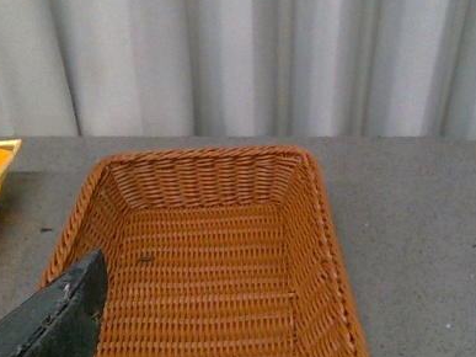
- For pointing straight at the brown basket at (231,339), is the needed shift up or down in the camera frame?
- down
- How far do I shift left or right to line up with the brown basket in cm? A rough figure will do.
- 3 cm to the left
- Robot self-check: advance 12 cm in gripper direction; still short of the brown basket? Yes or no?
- yes
